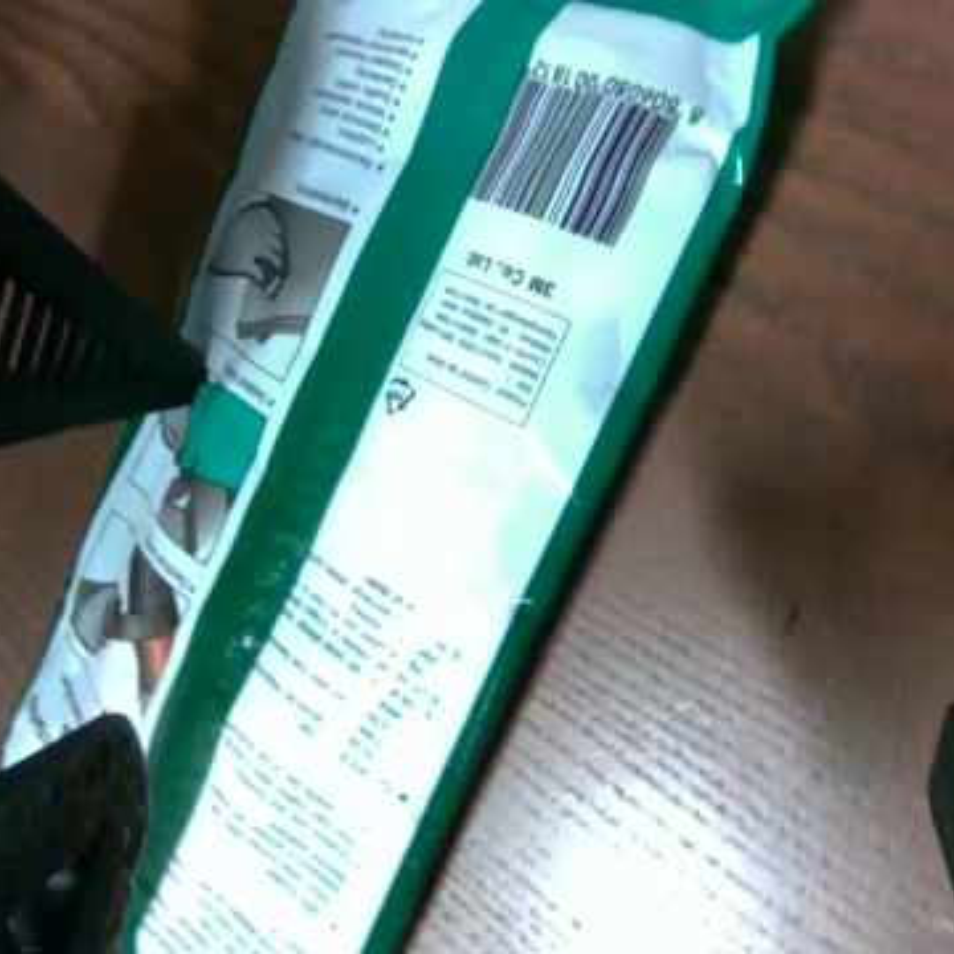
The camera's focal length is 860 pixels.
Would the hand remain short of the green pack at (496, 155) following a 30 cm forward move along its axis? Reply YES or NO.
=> NO
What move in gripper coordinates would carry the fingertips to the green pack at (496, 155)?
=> left: 0.6 cm; up: 5.7 cm; forward: 12.5 cm
